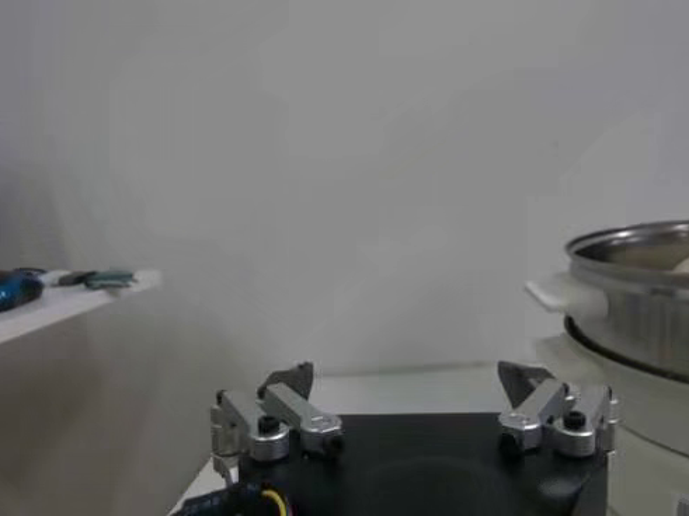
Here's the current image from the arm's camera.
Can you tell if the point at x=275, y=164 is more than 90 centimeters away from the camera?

nope

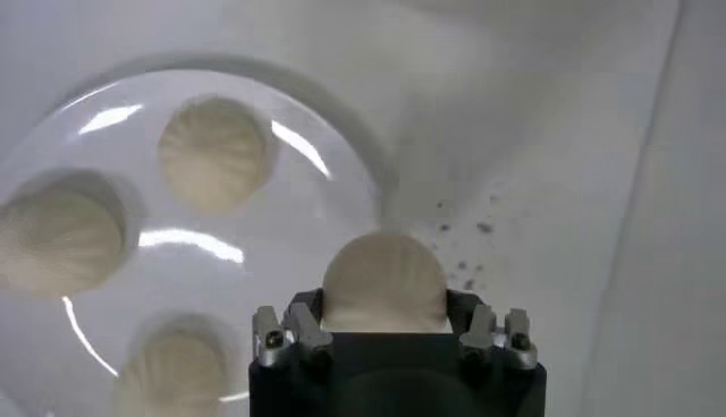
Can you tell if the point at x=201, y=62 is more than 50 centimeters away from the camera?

nope

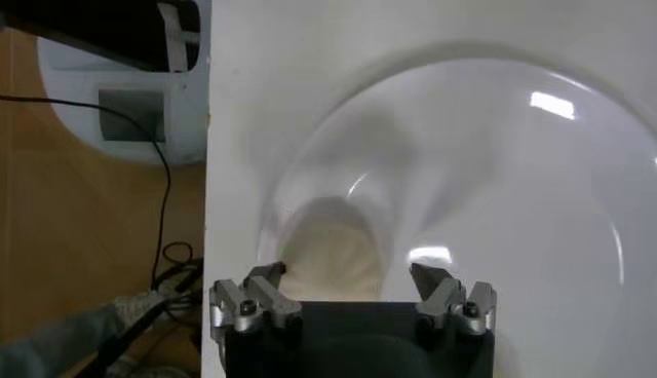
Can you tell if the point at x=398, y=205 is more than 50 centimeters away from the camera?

nope

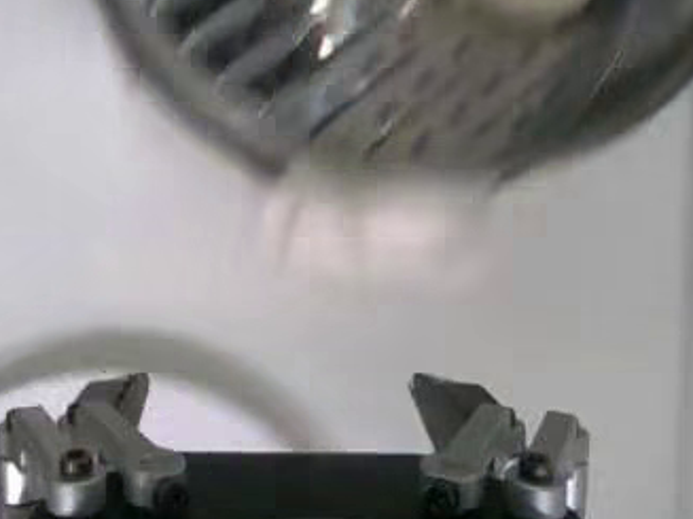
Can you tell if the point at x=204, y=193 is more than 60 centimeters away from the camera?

nope

